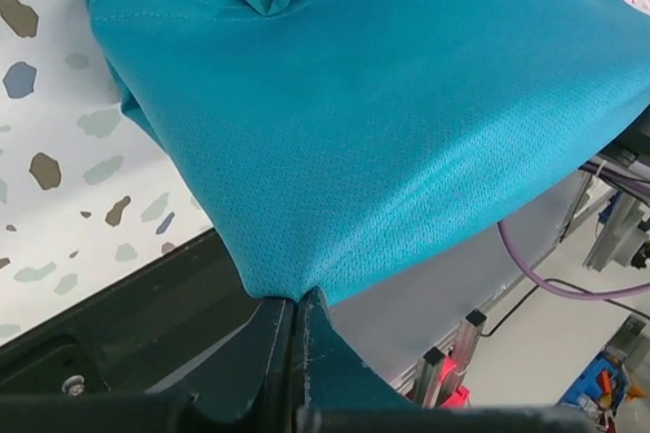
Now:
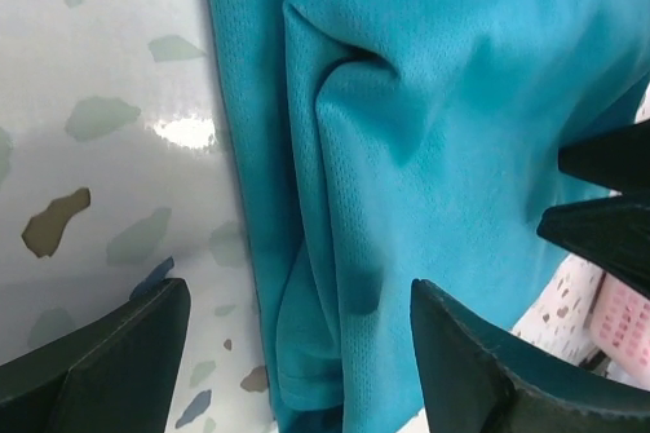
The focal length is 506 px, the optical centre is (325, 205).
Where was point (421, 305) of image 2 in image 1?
on the gripper
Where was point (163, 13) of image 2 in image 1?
out of view
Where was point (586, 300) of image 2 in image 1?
out of view
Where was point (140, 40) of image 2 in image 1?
out of view
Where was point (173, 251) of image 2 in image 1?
out of view
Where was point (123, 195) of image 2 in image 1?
out of view
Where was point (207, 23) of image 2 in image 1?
out of view
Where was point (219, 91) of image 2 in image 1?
out of view
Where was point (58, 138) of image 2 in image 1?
out of view
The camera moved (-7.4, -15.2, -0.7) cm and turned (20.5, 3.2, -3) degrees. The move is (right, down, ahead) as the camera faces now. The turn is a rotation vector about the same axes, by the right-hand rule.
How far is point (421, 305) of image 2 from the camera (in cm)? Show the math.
Same point in image 1: it moves with the camera, so can't triangulate
Depth ≈ 13.3 cm
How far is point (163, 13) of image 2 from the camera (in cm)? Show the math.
Same point in image 1: out of view, so can't triangulate
Depth ≈ 11.9 cm
